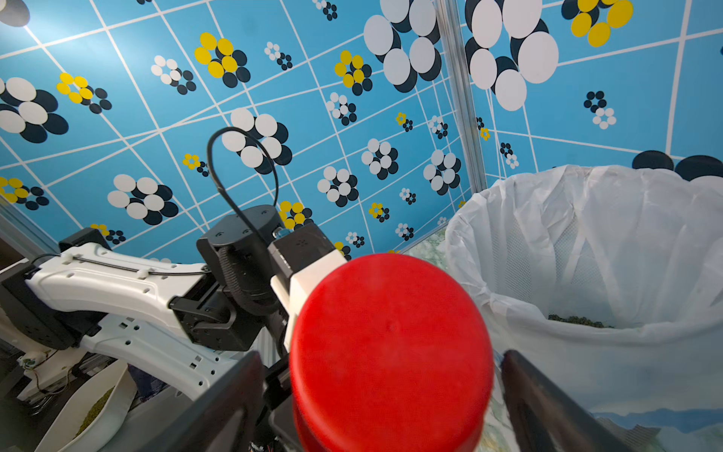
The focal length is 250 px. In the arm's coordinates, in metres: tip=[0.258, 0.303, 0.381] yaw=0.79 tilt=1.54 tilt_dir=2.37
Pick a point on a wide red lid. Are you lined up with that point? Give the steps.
Wide red lid: pixel (391, 352)
Where the gripper would land if it went straight down: (377, 364)
Gap right in the picture ≈ 0.012 m
Gap up in the picture ≈ -0.012 m (measured in the arm's xy plane; from this camera angle, the point appears above the landing spot)
Picture right, in the arm's axes = (cos(yaw), sin(yaw)) = (cos(0.79), sin(0.79)) = (0.704, 0.710)
Picture up, in the arm's axes = (-sin(yaw), cos(yaw)) = (-0.710, 0.704)
Move = gap right × picture right + gap up × picture up = 0.012 × (0.704, 0.710) + (-0.012) × (-0.710, 0.704) = (0.017, 0.000) m
Target = tip + move = (0.258, 0.303) + (0.017, 0.000) = (0.275, 0.303) m
Length of the move = √(0.017² + 0.000²) = 0.017 m
Lined up (within 0.02 m)? 0.017 < 0.02, so yes
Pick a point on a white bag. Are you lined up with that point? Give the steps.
White bag: pixel (586, 254)
Where the gripper would land if it went straight down: (377, 364)
Gap right in the picture ≈ 0.237 m
Gap up in the picture ≈ 0.227 m
Picture right, in the arm's axes = (cos(yaw), sin(yaw)) = (cos(0.79), sin(0.79)) = (0.704, 0.710)
Picture up, in the arm's axes = (-sin(yaw), cos(yaw)) = (-0.710, 0.704)
Move = gap right × picture right + gap up × picture up = 0.237 × (0.704, 0.710) + 0.227 × (-0.710, 0.704) = (0.006, 0.328) m
Target = tip + move = (0.258, 0.303) + (0.006, 0.328) = (0.264, 0.631) m
Length of the move = √(0.006² + 0.328²) = 0.328 m
Lined up (within 0.02 m)? 0.328 ≥ 0.02, so no
